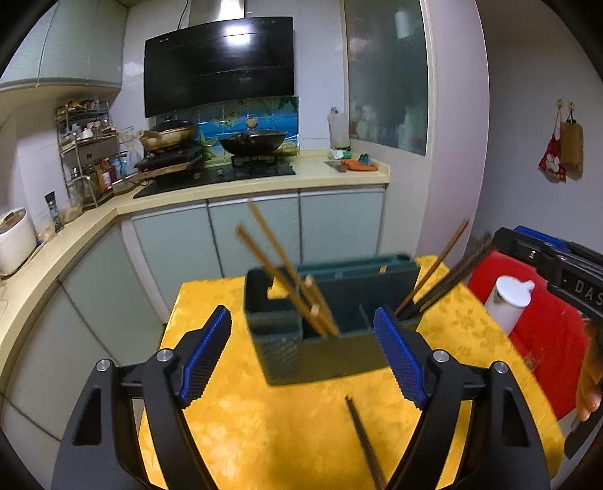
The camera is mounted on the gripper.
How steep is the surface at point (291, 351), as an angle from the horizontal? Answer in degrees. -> 88
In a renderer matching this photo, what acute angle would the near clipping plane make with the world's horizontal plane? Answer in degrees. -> 60
